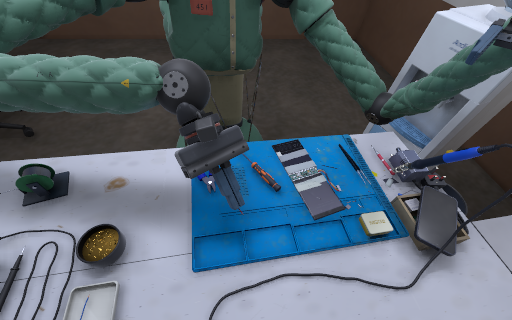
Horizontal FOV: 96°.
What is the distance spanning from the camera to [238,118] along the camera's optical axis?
1.366 m

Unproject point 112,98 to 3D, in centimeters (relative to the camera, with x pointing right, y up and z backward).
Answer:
(-20.9, 9.0, -33.7)

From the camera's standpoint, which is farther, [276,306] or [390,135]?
[390,135]

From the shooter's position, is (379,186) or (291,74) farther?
(291,74)

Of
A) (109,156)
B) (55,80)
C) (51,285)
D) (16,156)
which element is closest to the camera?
(55,80)

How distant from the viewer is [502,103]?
0.888 meters

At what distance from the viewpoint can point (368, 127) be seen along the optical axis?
121.2 cm

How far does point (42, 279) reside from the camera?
0.381 m

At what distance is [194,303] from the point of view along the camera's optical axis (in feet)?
1.237

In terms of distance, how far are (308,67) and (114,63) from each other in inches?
92.10

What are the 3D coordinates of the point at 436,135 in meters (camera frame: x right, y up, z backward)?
(0.720, 0.098, -0.921)

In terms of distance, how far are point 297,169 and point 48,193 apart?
1.744ft

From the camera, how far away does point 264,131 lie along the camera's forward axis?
1.734 m

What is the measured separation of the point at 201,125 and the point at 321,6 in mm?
659

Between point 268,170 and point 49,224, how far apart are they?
0.449 meters

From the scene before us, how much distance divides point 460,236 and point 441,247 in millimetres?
83

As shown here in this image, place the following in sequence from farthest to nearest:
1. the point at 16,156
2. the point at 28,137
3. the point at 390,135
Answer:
the point at 28,137, the point at 16,156, the point at 390,135

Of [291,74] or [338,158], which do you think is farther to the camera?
[291,74]

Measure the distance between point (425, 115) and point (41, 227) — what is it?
1.314 metres

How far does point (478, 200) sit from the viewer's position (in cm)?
148.5

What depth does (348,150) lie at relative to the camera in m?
0.621

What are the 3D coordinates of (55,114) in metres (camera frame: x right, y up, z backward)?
(-1.454, 0.330, -1.673)

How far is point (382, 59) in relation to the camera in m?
2.522
